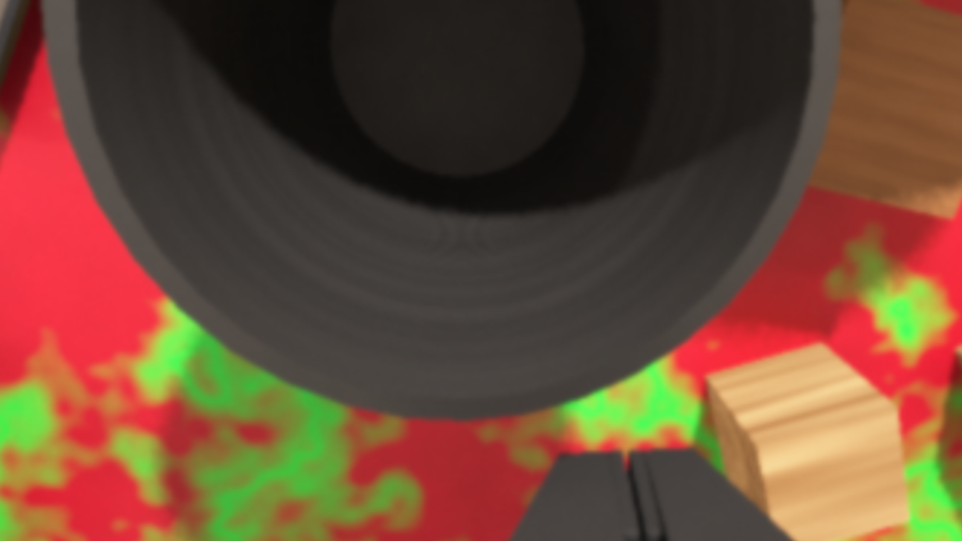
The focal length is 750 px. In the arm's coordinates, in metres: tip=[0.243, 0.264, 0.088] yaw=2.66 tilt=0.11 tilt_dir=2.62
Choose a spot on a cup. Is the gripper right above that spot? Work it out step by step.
Cup: at (440, 4)
Going straight down, the gripper lands at: (562, 306)
Error right in the image ≈ -0.022 m
Error up in the image ≈ 0.068 m
Image right, in the arm's axes = (cos(yaw), sin(yaw)) = (cos(2.66), sin(2.66)) = (-0.886, 0.463)
Image up, in the arm's axes = (-sin(yaw), cos(yaw)) = (-0.463, -0.886)
Move = error right × image right + error up × image up = -0.022 × (-0.886, 0.463) + 0.068 × (-0.463, -0.886) = (-0.012, -0.070) m
New position = tip + move = (0.243, 0.264) + (-0.012, -0.070) = (0.231, 0.194) m
Distance to move = √((-0.012)² + (-0.070)²) = 0.071 m
Lined up (within 0.02 m)? 0.071 ≥ 0.02, so no
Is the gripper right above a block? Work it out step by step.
Block: at (812, 446)
Going straight down, the gripper lands at: (562, 306)
Error right in the image ≈ 0.047 m
Error up in the image ≈ -0.023 m
Image right, in the arm's axes = (cos(yaw), sin(yaw)) = (cos(2.66), sin(2.66)) = (-0.886, 0.463)
Image up, in the arm's axes = (-sin(yaw), cos(yaw)) = (-0.463, -0.886)
Move = error right × image right + error up × image up = 0.047 × (-0.886, 0.463) + (-0.023) × (-0.463, -0.886) = (-0.031, 0.042) m
New position = tip + move = (0.243, 0.264) + (-0.031, 0.042) = (0.212, 0.306) m
Distance to move = √((-0.031)² + 0.042²) = 0.052 m
Lined up (within 0.02 m)? 0.052 ≥ 0.02, so no
